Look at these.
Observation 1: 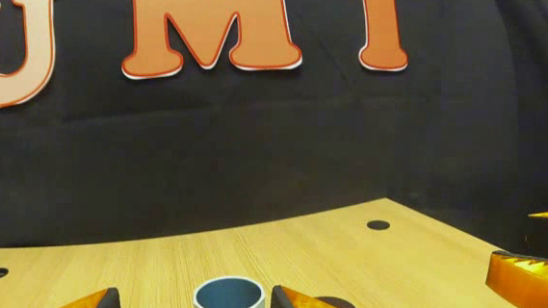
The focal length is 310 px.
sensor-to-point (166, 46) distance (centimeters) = 62.8
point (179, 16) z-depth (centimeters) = 62.8
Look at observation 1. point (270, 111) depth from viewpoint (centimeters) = 74.7
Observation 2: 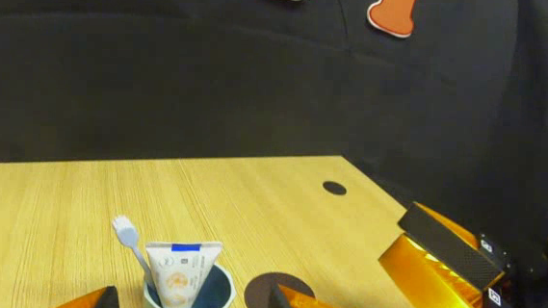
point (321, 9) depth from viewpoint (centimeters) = 53.4
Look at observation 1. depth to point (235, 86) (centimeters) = 70.9
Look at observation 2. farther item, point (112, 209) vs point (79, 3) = point (112, 209)
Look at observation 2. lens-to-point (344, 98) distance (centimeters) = 69.2
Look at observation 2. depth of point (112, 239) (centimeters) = 36.8
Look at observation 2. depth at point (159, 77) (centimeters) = 47.5
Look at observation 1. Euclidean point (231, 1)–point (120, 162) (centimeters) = 51.7
